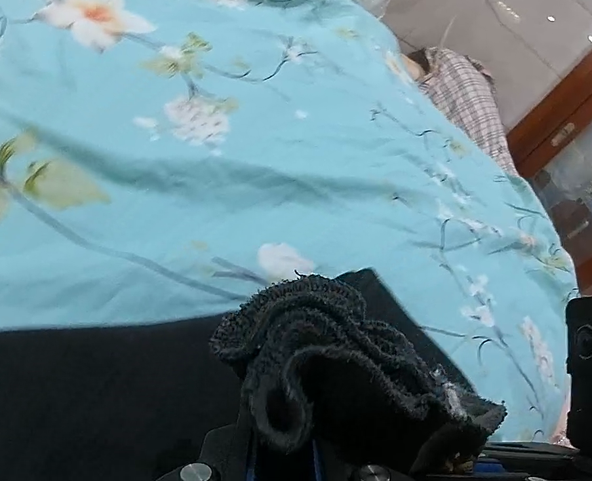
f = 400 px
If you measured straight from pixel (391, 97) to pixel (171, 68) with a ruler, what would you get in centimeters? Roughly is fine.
33 cm or so.
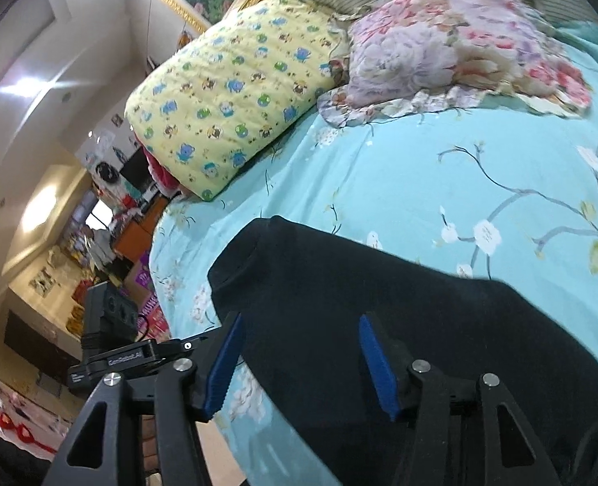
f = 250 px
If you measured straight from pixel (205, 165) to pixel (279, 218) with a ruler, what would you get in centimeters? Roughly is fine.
25 cm or so.
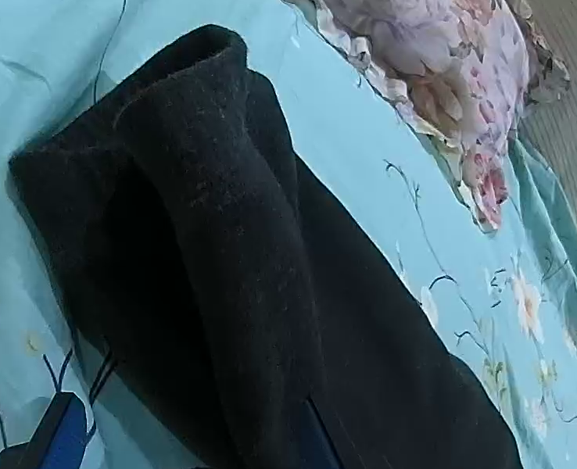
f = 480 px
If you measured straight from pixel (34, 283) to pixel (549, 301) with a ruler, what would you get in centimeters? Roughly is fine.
74 cm or so.
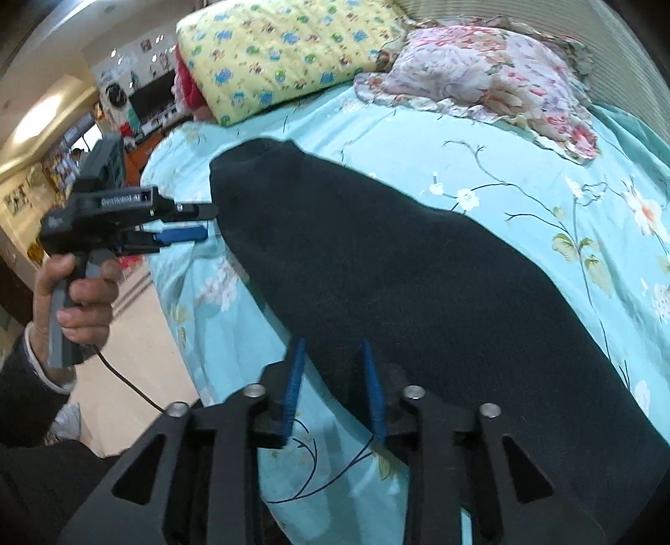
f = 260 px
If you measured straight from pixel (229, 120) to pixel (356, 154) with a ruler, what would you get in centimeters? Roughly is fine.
31 cm or so.
